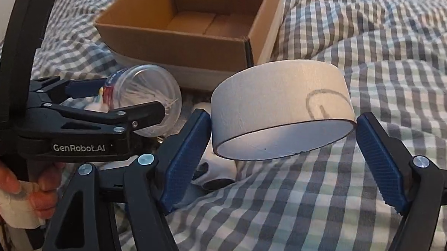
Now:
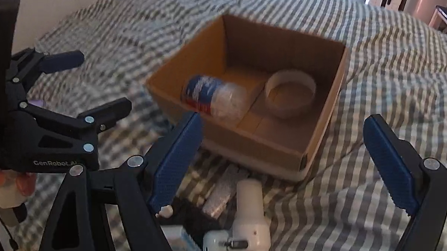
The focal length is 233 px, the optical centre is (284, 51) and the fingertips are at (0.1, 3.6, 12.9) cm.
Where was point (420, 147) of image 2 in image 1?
[375, 49]
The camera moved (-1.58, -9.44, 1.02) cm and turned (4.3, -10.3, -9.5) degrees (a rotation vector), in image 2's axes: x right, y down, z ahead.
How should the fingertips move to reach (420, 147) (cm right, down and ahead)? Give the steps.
In image 1: (375, 49)
Lens distortion: too large to triangulate
Depth by eye ≈ 27.4 cm
Right of the camera ≈ 19.8 cm
Down from the camera ≈ 14.0 cm
From the fingertips = (right, down, depth) − fingertips = (19.8, 14.0, 27.4) − (0.1, 3.6, 12.9) = (19.7, 10.4, 14.5) cm
Between the fingers? no
